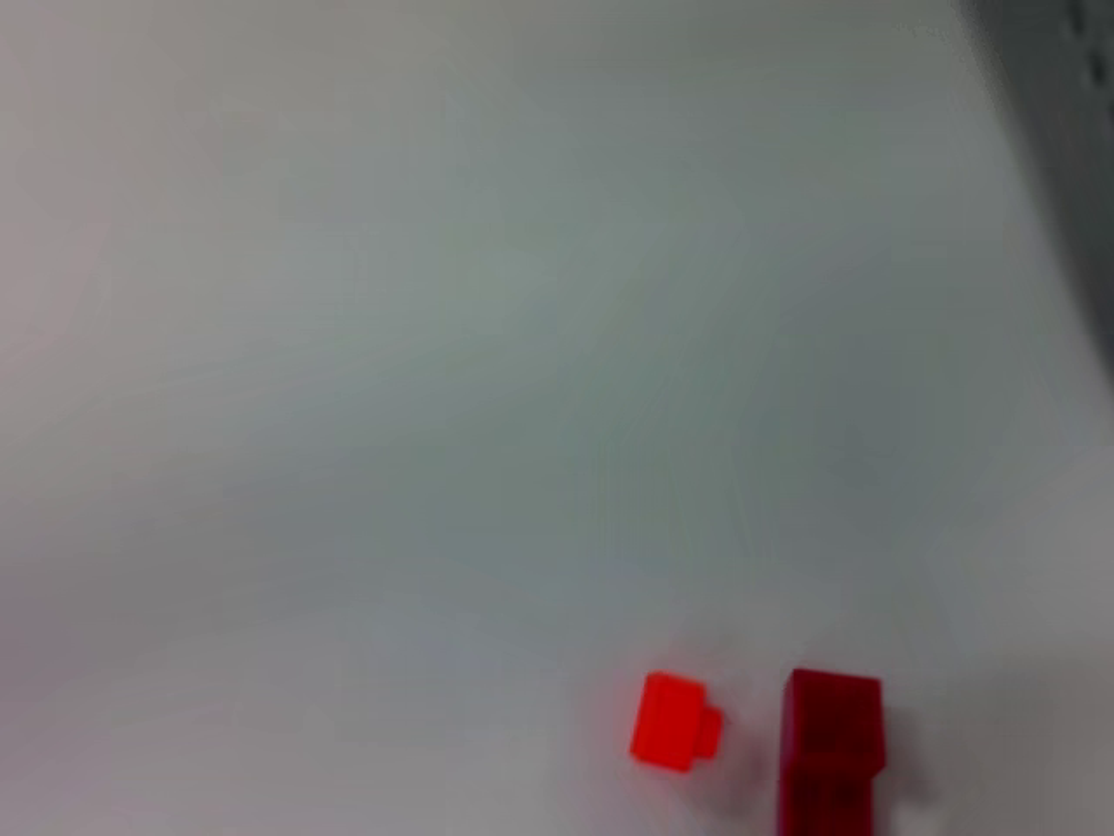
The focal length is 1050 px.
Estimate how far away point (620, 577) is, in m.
0.207
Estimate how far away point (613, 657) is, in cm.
20.3
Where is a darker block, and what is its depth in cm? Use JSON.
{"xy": [834, 734], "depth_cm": 18.9}
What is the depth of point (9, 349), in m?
0.221
